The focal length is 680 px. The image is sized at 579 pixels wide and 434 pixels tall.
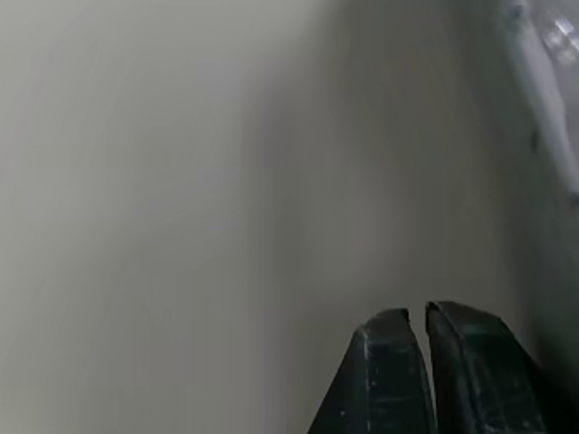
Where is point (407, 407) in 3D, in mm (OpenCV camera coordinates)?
(12, 20, 68)

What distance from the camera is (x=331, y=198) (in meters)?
0.125

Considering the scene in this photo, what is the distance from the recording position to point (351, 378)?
0.247ft

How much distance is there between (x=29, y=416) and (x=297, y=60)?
0.088m

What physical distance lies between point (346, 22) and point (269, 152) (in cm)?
2.9

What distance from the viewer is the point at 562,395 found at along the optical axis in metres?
0.069

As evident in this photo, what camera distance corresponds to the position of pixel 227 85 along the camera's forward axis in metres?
0.138

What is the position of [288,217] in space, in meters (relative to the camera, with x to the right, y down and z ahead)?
(0.000, 0.000, 0.127)

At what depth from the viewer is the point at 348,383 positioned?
75 mm

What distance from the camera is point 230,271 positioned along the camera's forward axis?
0.129 m

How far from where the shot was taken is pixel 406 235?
116mm

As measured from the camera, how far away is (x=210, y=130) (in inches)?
5.41

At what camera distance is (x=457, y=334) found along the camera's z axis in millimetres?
78

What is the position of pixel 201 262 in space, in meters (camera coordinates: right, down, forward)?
(-0.017, 0.009, 0.131)
